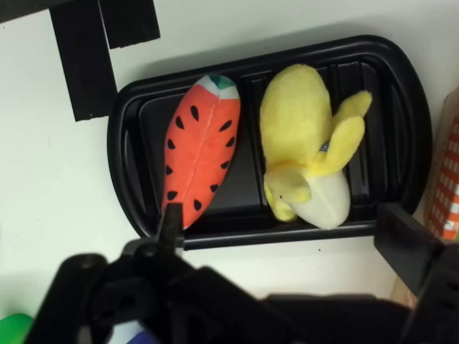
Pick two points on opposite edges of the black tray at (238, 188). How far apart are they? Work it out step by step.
Physical size ~ 15.5 cm
Edge pixels: (252, 57), (289, 241)
Size in the image = sqrt((289 - 252)**2 + (241 - 57)**2) = 188 px
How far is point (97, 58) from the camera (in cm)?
33.6
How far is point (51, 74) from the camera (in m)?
0.349
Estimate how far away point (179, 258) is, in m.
0.113
